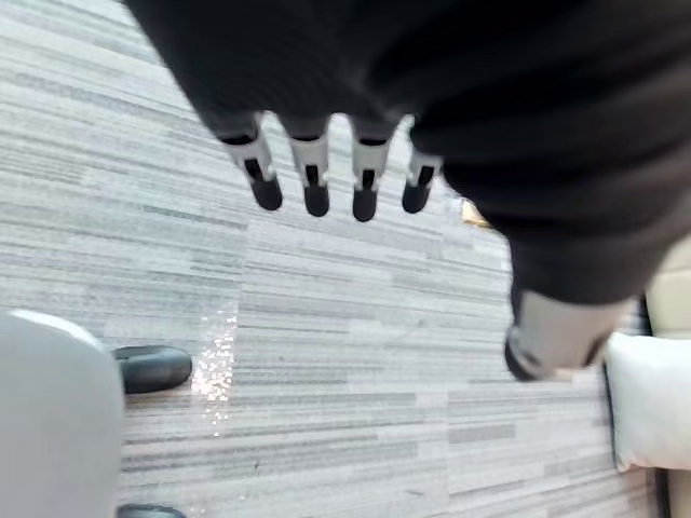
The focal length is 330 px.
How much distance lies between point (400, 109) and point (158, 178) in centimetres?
60.4

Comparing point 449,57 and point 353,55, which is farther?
point 353,55

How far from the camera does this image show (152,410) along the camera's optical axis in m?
0.51

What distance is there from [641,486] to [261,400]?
126.7 centimetres

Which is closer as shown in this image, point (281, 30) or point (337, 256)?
point (281, 30)

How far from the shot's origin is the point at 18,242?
1.558ft

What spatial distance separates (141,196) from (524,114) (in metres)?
0.63

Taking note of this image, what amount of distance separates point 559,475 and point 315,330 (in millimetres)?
789

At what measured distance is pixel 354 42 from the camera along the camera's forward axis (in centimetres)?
10.3

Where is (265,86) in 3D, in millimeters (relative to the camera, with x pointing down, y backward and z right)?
(-72, -128, -35)

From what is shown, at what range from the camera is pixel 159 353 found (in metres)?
0.51

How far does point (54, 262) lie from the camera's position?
0.49 m

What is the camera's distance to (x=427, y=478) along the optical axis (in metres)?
0.69

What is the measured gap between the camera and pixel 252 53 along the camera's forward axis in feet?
0.38

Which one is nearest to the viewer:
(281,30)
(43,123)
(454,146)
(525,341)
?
(454,146)

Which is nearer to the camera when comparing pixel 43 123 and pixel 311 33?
pixel 311 33

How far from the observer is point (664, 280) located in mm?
1082

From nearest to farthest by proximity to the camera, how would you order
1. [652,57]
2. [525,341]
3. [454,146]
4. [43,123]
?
[652,57] → [454,146] → [525,341] → [43,123]

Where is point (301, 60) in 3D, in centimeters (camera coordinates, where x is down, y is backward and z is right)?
(-7.5, -11.6, -1.8)

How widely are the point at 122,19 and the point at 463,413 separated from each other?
1.05m

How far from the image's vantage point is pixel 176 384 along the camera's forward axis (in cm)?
52.4

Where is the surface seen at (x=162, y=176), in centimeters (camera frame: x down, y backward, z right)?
(-16.4, -57.0, -33.3)

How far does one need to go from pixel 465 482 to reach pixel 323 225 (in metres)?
0.66
